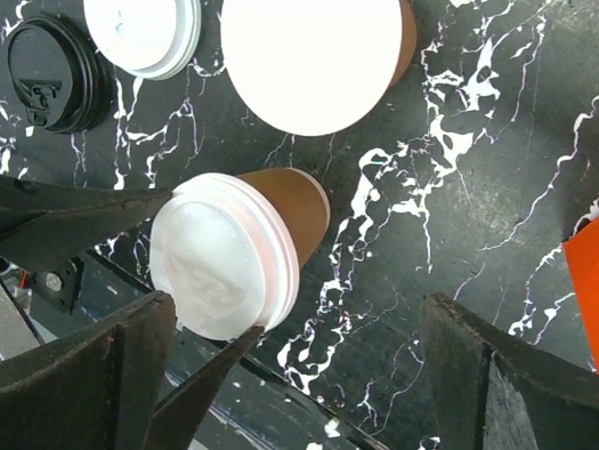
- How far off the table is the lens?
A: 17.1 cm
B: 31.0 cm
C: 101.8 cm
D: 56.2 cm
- B: 31.0 cm
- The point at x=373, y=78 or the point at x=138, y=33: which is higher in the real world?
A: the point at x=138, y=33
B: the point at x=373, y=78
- B: the point at x=373, y=78
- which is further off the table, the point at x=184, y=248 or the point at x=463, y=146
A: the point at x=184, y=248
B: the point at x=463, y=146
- A: the point at x=184, y=248
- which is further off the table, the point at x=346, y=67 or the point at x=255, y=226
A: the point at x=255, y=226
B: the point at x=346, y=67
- A: the point at x=255, y=226
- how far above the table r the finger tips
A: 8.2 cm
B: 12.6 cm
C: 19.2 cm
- C: 19.2 cm
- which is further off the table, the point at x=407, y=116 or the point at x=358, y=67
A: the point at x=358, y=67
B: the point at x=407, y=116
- A: the point at x=358, y=67
